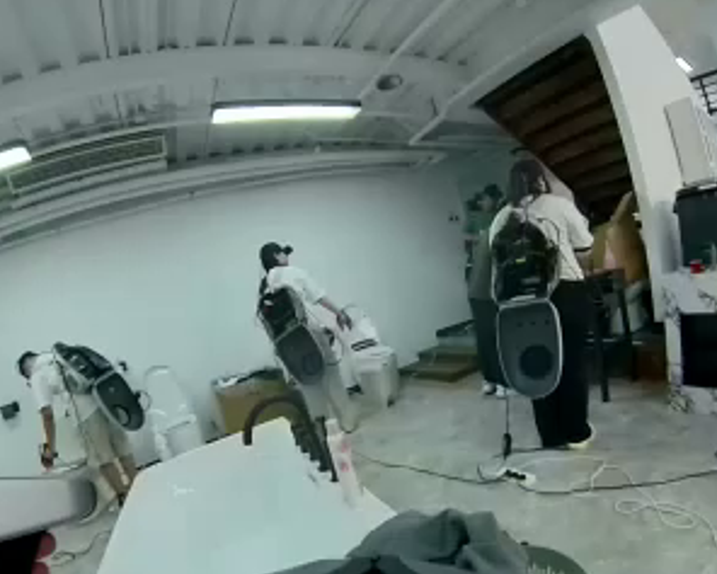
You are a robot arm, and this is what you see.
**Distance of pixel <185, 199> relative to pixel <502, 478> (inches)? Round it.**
around 143 in

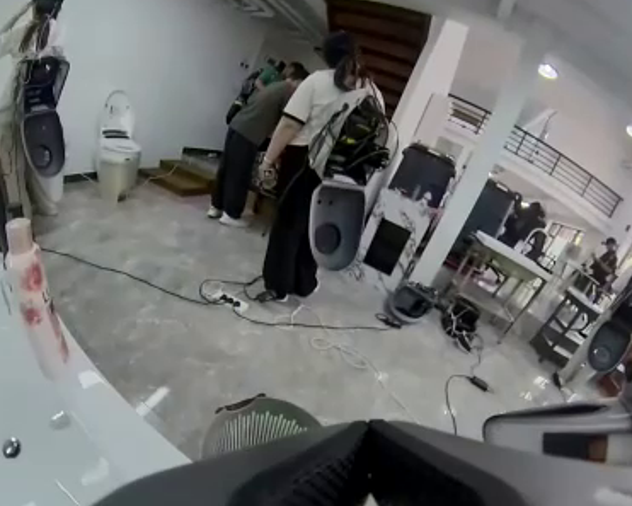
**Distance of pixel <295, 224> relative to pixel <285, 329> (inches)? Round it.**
around 22 in

